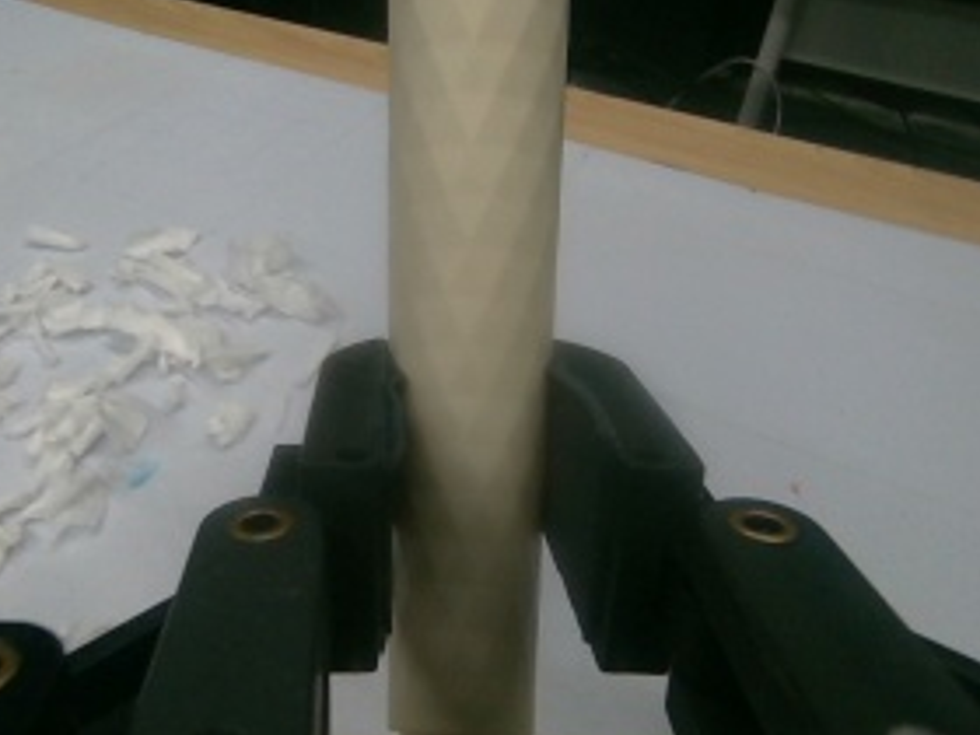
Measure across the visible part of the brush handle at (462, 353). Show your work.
Actual size: about 1.9 cm
Edges: (393, 353), (547, 353)
Size in the image = 547 - 393 = 154 px
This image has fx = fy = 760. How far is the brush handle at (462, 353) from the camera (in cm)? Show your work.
Depth = focal length * actual size / size in the image = 760 * 1.9 / 154 = 9.4 cm
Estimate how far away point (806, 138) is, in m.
1.52
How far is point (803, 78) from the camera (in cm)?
145.4
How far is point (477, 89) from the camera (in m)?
0.08
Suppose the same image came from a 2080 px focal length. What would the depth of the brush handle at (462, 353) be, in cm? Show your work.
Depth = focal length * actual size / size in the image = 2080 * 1.9 / 154 = 25.7 cm
